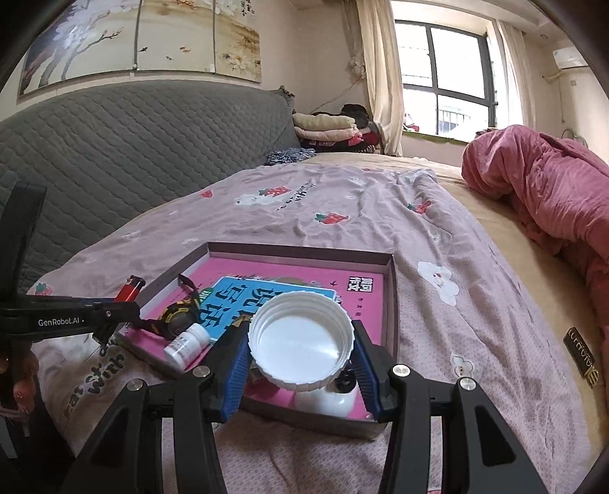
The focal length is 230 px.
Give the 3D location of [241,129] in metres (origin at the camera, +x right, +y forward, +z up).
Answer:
(-0.338, 1.103, 0.753)

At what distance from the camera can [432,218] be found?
1.463 feet

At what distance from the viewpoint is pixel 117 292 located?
1.004 ft

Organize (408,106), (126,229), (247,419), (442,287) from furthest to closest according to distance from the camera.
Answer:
(408,106) > (126,229) > (442,287) > (247,419)

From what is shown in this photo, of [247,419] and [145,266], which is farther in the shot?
[145,266]

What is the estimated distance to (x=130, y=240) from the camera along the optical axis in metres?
0.45

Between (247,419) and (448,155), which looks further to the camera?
(448,155)

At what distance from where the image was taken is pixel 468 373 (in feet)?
0.53

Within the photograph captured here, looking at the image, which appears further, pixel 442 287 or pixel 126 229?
pixel 126 229

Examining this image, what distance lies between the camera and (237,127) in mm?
1074

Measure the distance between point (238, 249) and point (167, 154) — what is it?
0.69m

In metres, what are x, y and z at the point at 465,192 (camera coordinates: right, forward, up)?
(0.615, 0.693, 0.276)

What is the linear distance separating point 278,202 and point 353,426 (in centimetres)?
56.0

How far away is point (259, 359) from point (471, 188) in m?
1.05

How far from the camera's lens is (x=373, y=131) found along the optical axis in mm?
2082

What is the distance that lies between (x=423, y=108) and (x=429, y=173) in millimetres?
2837

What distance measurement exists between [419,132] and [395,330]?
2.88 m

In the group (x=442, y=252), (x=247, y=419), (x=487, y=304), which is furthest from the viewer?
(x=442, y=252)

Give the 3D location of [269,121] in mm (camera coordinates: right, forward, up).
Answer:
(-222, 1332, 961)

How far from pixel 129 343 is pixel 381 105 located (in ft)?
8.88

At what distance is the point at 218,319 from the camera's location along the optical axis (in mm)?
250

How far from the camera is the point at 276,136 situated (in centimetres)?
141.1

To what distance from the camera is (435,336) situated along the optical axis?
0.20m
